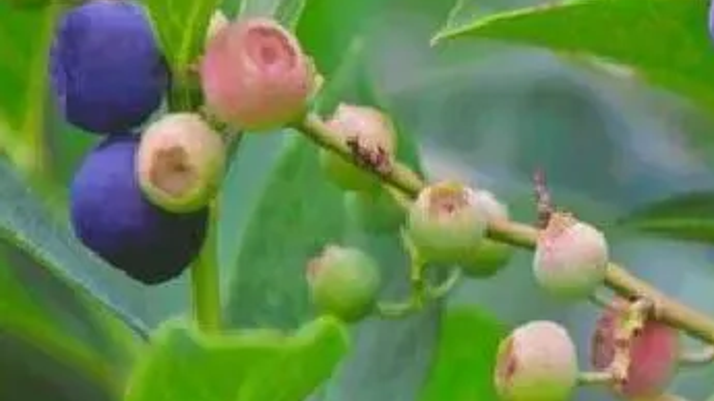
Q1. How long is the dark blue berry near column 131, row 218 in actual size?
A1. Roughly 0.012 m at its longest.

